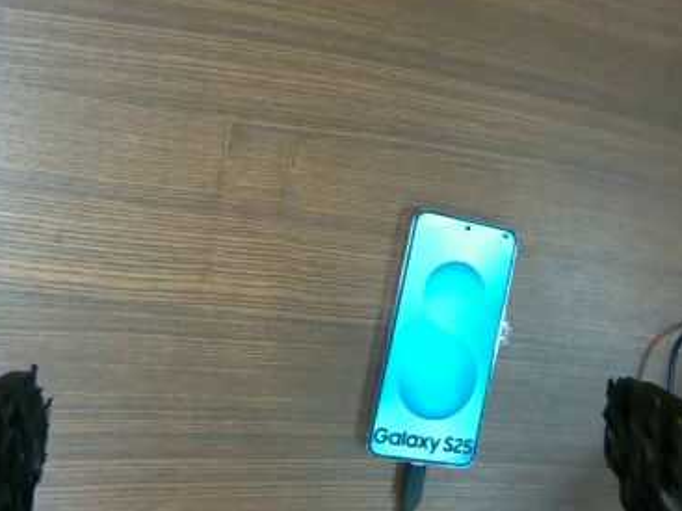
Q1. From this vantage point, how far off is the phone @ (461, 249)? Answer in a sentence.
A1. The phone @ (461, 249) lies at roughly 36.2cm from the camera.

